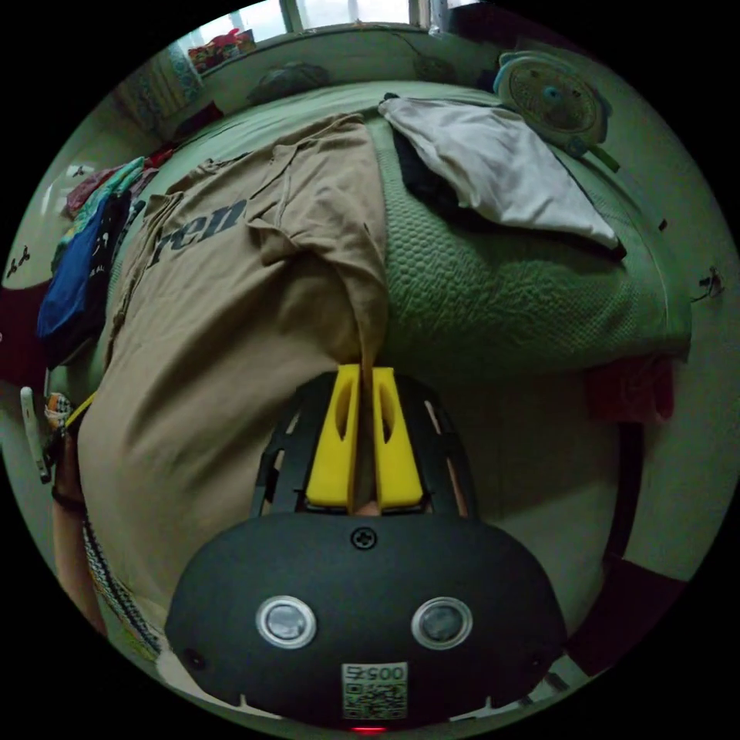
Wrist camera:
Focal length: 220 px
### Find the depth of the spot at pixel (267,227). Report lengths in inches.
~6.4 in.

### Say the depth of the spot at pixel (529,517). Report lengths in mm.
~591 mm.

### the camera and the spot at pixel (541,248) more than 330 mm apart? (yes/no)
No.

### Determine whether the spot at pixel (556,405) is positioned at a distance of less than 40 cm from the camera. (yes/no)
No.

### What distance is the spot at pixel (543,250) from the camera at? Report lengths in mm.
~157 mm.

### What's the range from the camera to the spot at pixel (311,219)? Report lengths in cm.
~16.9 cm.

